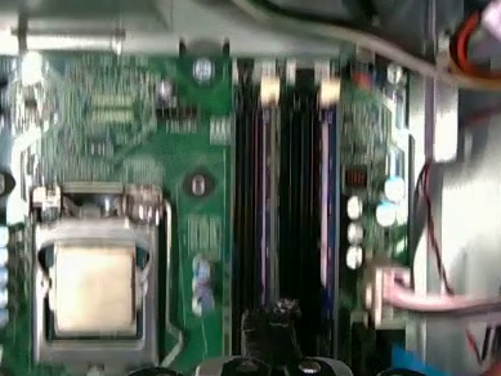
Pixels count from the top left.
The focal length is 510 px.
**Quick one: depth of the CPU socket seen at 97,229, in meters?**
around 0.187 meters

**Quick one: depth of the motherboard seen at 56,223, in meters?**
around 0.187 meters

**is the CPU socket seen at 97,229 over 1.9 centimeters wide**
yep

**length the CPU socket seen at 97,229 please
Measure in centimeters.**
around 6.7 centimeters

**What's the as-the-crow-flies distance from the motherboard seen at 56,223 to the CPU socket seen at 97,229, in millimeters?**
around 15 millimeters

